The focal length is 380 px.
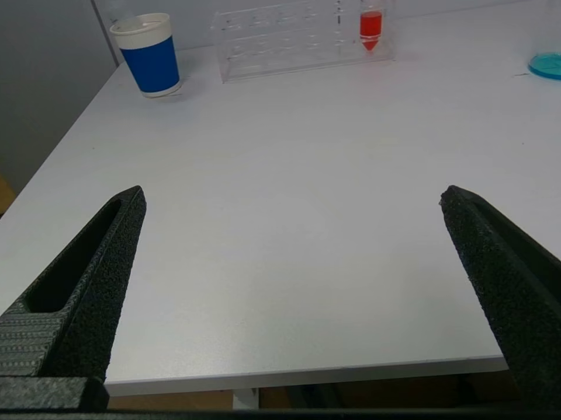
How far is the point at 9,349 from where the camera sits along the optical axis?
0.209 feet

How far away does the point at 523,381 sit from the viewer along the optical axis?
82mm

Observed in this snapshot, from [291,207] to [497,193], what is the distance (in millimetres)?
161

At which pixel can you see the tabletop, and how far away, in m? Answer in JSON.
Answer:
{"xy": [303, 204], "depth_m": 0.318}

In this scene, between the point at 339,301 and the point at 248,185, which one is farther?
the point at 248,185

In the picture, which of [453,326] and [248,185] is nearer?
[453,326]

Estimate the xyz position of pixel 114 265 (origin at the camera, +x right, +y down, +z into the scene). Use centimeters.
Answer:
(-4.2, 1.4, 9.3)

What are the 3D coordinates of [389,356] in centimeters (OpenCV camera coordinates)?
(6.1, 8.3, 21.5)

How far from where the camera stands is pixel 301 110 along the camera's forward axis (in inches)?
17.37

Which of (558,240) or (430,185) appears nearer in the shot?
(558,240)

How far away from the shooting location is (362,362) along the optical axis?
0.702ft

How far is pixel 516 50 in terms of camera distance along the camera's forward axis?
1.617 feet

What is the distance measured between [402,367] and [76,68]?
79.0 centimetres

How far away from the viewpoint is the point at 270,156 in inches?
14.85

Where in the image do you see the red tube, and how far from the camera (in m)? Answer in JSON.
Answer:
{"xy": [370, 26], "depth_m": 0.498}

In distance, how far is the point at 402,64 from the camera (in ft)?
1.652

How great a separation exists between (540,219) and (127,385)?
11.86 inches

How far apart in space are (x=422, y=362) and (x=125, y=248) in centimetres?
17.9

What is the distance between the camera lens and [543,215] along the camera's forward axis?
279 millimetres
